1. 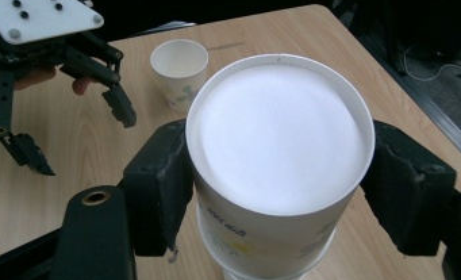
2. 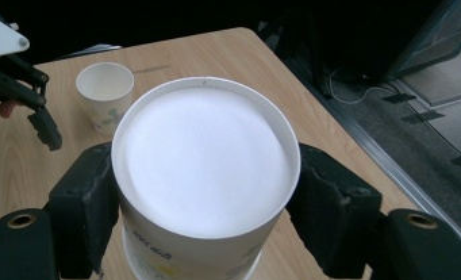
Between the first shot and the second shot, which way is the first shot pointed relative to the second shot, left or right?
left
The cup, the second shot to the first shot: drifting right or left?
right
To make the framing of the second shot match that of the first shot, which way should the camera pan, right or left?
left
